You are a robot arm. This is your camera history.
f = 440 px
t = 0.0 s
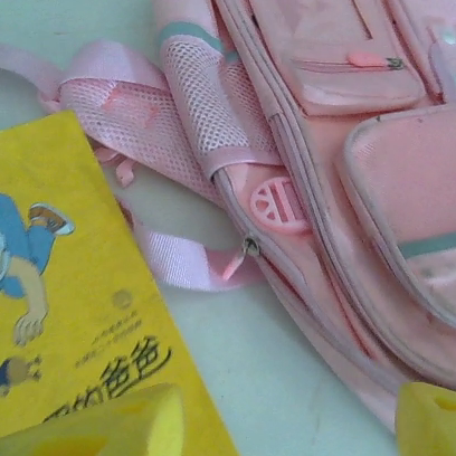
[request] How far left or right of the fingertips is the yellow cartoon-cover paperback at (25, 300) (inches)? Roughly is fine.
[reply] 5 inches left
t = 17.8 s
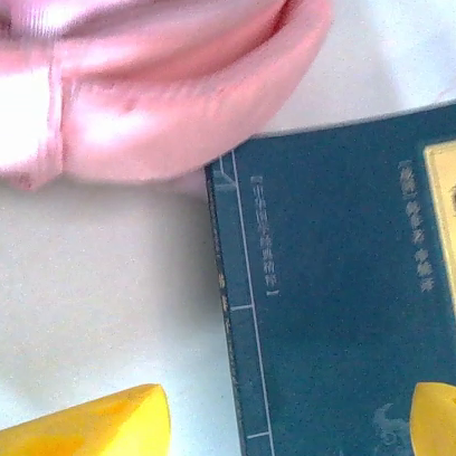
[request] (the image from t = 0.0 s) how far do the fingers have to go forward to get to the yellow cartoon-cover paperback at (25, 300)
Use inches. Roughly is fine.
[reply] 4 inches
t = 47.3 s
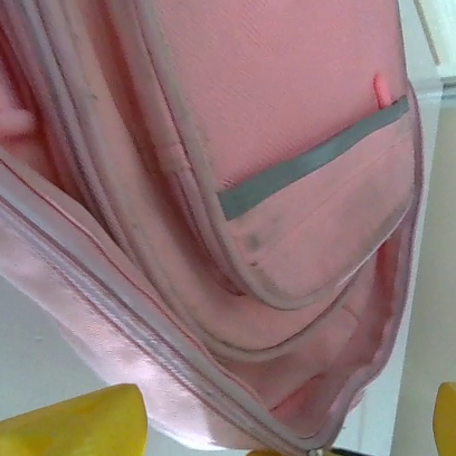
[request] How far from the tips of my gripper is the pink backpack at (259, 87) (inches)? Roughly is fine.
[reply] 5 inches
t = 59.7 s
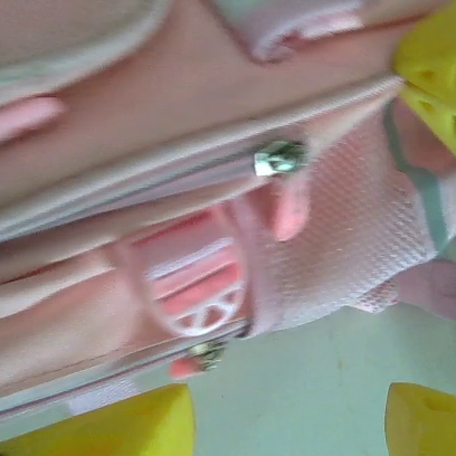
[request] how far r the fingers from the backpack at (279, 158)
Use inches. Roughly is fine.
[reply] 3 inches
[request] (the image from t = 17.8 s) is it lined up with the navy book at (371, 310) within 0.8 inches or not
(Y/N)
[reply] N
